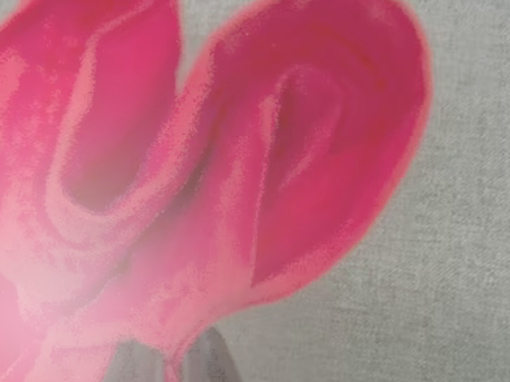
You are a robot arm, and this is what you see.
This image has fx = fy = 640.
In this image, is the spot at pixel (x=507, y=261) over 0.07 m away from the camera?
Yep
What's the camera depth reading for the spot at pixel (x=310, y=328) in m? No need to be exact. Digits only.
0.17
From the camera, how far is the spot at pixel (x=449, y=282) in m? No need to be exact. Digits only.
0.18
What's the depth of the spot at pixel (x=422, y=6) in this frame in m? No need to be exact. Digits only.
0.21
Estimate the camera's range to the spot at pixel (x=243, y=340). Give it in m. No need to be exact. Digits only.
0.17
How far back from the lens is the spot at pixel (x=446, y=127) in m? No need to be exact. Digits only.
0.19
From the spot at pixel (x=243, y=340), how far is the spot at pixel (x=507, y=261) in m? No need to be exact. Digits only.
0.07
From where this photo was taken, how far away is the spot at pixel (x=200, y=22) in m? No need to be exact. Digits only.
0.20
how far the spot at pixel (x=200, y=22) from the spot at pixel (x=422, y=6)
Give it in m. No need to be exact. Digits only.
0.07
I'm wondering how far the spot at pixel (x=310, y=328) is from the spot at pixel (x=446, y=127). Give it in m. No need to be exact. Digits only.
0.07
